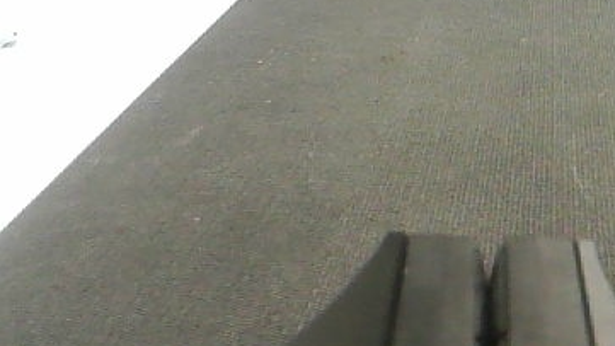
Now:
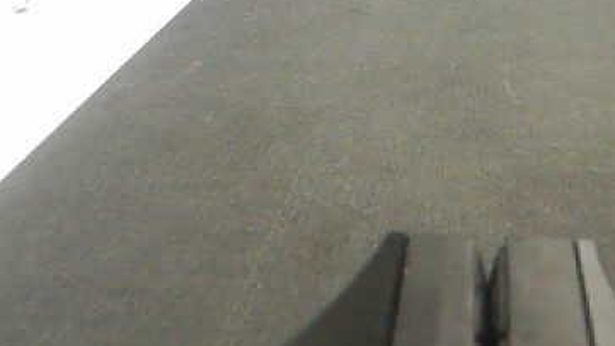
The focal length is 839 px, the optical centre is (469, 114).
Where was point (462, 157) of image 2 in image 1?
hidden
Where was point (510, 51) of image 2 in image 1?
[576, 117]
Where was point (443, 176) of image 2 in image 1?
hidden
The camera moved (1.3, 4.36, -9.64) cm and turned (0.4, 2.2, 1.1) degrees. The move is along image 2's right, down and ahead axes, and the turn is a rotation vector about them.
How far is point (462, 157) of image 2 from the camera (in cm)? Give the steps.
Match in image 1: hidden, so can't triangulate
Depth by eye ≈ 40.7 cm
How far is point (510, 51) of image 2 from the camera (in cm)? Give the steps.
Match in image 1: (576, 117)
Lens distortion: small
Corrected for the turn = (576, 117) rotated by (-0.4, -2.2, -1.1) degrees = (544, 121)
Shift in y = 121 − 51 = 70 px
Pixels from centre = 121 − 114 = 7 px
Depth = (focal length × move down − pixels from centre × move ahead) ÷ shift = (839 × 4.36 − 7 × (-9.64)) ÷ 70 = (3658.04 − (-67.48)) ÷ 70 = 3725.52 ÷ 70 = 53.2 cm
